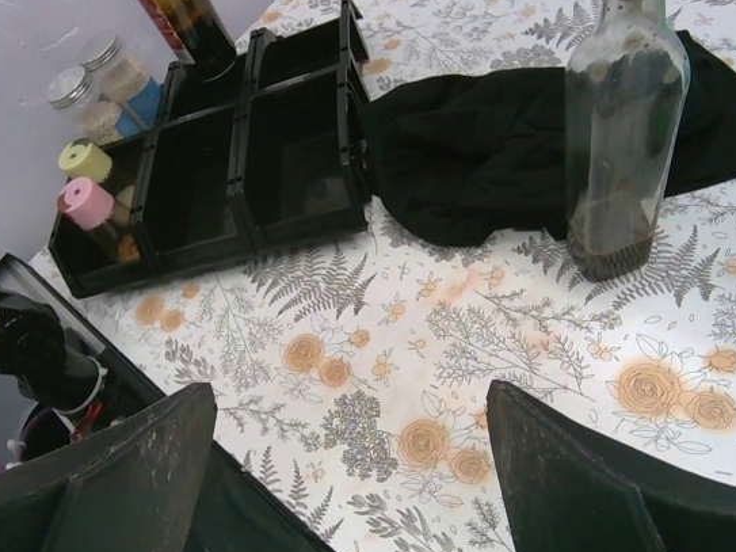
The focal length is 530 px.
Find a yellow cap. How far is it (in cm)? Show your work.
Position in the image: (80, 158)
Opposite edges: (65, 148), (106, 177)
Span in the image = sqrt((106 - 65)^2 + (177 - 148)^2) = 50 px
Actual span: about 5.6 cm
Distance = focal length * actual span / span in the image = 530 * 5.6 / 50 = 59.4 cm
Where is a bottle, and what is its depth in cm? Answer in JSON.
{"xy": [629, 69], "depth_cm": 27.6}
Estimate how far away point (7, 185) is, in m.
0.71
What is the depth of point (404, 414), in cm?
44.2
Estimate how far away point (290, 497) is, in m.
0.44
